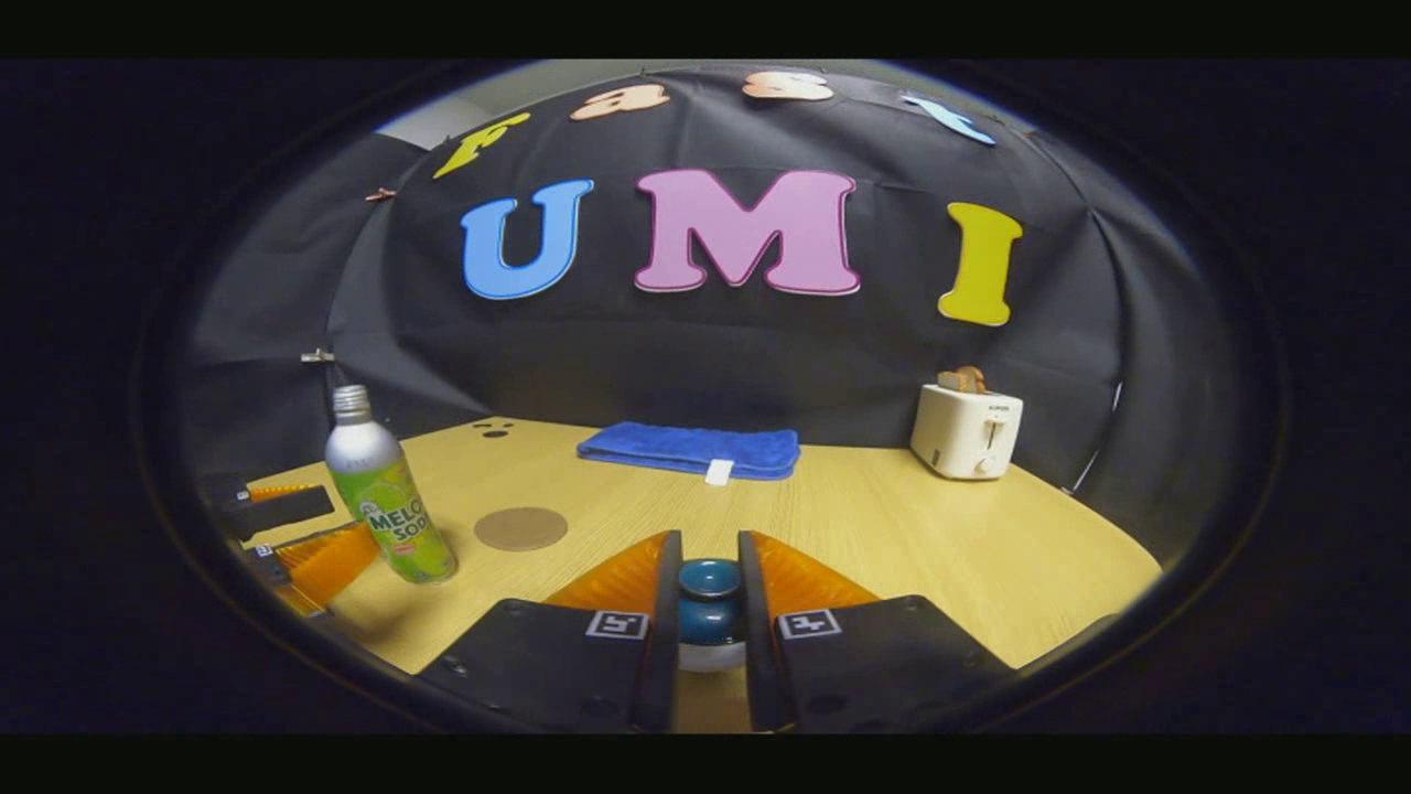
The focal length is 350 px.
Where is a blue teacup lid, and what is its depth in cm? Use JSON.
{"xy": [711, 618], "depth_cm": 9.2}
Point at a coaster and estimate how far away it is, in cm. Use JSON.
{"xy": [520, 528], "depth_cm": 30.6}
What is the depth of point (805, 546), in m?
0.313
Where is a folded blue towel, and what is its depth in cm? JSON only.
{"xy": [692, 450], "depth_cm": 57.8}
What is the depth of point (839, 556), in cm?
29.2
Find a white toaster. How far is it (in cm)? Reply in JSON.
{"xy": [966, 431], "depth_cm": 42.8}
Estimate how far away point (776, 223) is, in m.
0.499
